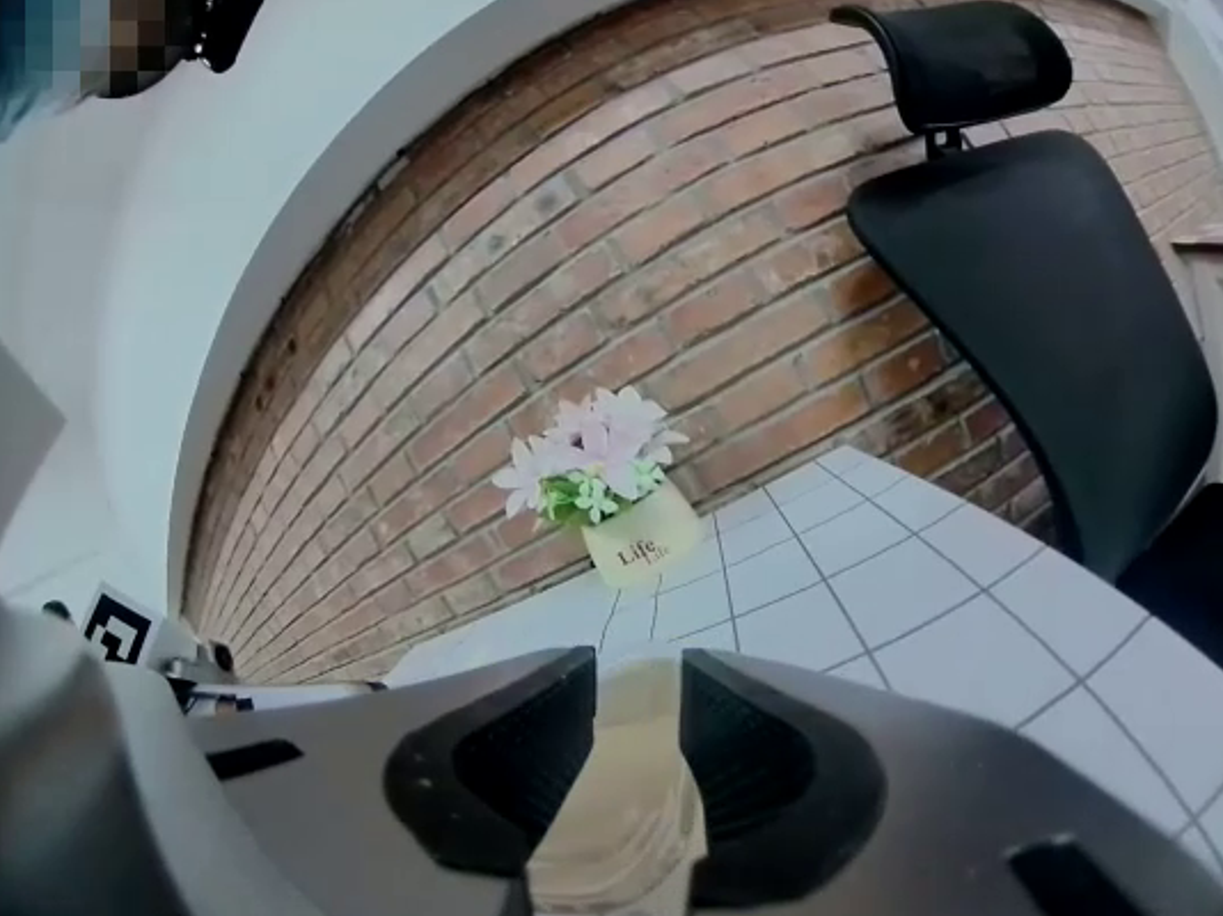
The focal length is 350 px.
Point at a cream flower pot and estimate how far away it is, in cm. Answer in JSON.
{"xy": [633, 548], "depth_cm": 34.0}
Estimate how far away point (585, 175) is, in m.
0.353
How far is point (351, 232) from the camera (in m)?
0.412
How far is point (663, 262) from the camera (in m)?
0.374
